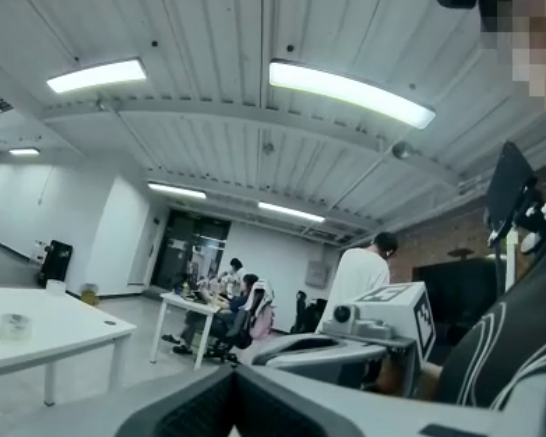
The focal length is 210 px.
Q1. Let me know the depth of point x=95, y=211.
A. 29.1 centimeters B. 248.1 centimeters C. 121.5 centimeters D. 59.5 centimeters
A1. B

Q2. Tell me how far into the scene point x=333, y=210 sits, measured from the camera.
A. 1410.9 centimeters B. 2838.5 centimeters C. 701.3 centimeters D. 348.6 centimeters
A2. D

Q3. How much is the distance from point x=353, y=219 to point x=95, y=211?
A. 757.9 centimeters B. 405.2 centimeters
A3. B

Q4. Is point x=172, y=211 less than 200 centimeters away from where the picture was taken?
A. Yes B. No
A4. B

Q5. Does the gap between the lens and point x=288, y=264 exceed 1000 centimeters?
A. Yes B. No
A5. B

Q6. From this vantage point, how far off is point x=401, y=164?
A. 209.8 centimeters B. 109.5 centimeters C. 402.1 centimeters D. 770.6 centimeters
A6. A

